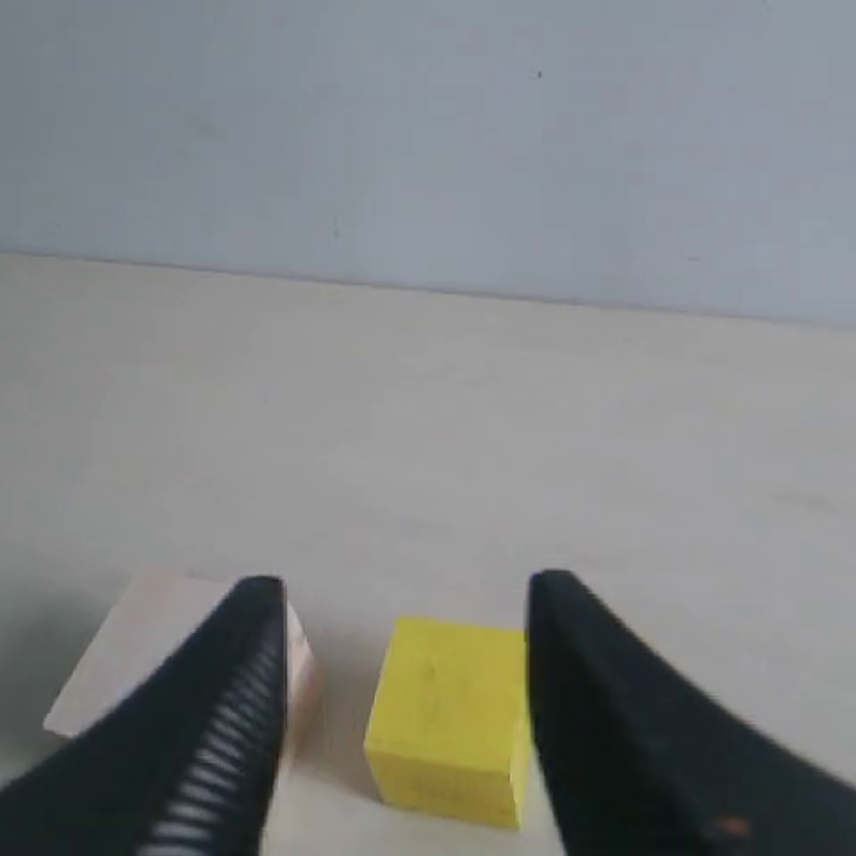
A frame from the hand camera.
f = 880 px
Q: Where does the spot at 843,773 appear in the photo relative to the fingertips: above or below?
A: In the photo, the spot at 843,773 is below the fingertips.
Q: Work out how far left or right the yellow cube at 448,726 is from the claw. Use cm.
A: 2.2 cm to the right, roughly.
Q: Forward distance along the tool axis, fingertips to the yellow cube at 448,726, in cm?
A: 18.7 cm.
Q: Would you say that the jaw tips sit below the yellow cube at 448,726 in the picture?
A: No.
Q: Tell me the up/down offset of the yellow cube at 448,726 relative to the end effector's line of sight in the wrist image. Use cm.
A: Looks like 17.7 cm down.
